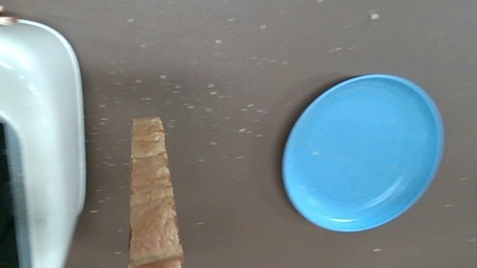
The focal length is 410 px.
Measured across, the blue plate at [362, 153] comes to 19.9 cm.
